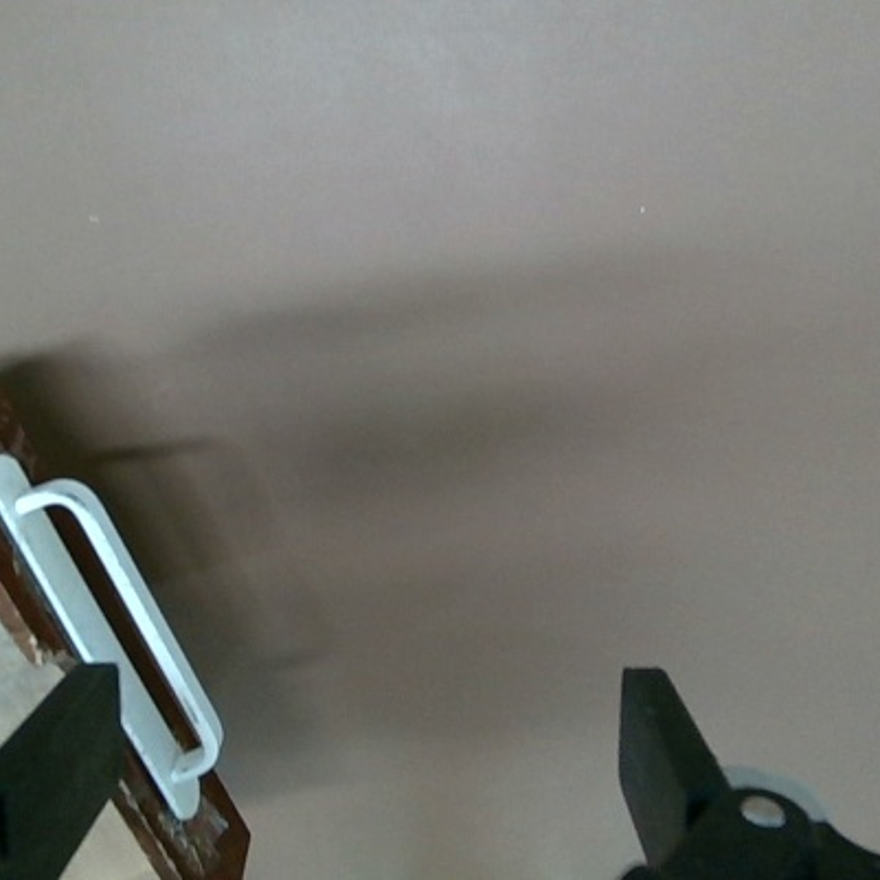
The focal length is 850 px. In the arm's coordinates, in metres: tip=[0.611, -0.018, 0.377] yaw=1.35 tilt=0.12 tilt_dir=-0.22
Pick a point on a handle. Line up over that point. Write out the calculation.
Handle: pixel (23, 501)
Where the gripper would land: (403, 279)
Gap right in the image: about -0.176 m
Gap up in the image: about -0.073 m
Image right, in the arm's axes = (cos(yaw), sin(yaw)) = (cos(1.35), sin(1.35)) = (0.219, 0.976)
Image up, in the arm's axes = (-sin(yaw), cos(yaw)) = (-0.976, 0.219)
Move = gap right * image right + gap up * image up = -0.176 * (0.219, 0.976) + (-0.073) * (-0.976, 0.219) = (0.033, -0.188) m
Goal = tip + move = (0.611, -0.018) + (0.033, -0.188) = (0.644, -0.206) m
Length of the move = sqrt(0.033^2 + (-0.188)^2) = 0.191 m
Lined up before moving (within 0.02 m)? 0.191 >= 0.02, so no
